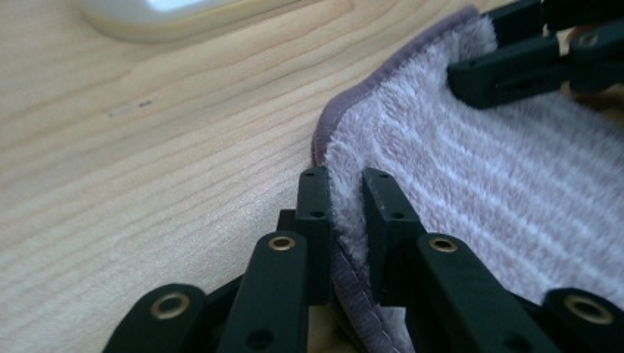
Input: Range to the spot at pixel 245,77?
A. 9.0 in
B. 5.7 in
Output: B
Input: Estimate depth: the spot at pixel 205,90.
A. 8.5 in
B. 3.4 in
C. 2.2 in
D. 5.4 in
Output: D
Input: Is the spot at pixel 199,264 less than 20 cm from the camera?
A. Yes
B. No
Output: A
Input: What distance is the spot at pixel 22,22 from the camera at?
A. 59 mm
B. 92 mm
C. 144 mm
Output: C
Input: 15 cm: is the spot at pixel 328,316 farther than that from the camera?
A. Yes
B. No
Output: B
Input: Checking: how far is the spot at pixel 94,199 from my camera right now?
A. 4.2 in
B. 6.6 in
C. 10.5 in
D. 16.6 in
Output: A
